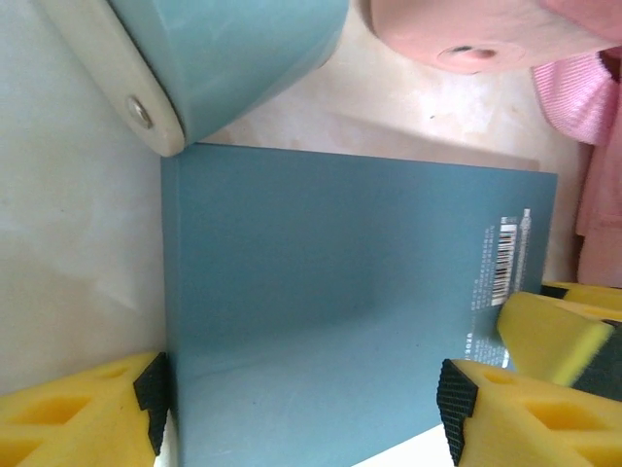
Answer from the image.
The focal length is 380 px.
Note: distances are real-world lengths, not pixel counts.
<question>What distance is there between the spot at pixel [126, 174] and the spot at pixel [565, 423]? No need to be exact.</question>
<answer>~10 cm</answer>
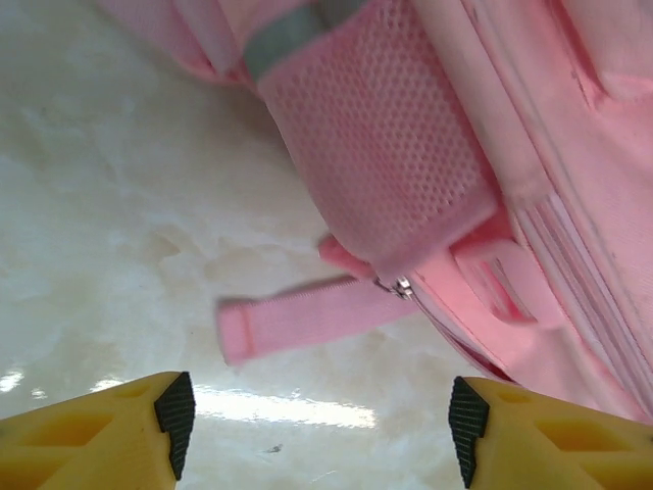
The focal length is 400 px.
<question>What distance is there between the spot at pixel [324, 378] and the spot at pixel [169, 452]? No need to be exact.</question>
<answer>~12 cm</answer>
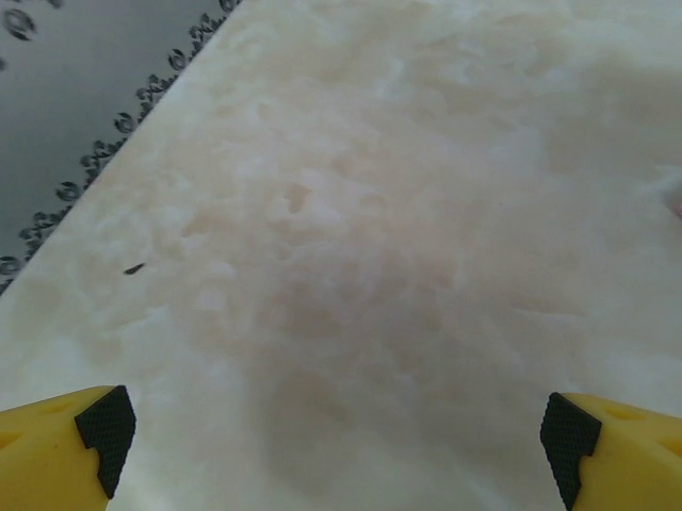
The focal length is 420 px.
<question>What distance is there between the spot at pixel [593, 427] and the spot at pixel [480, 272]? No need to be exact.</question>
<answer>~8 cm</answer>
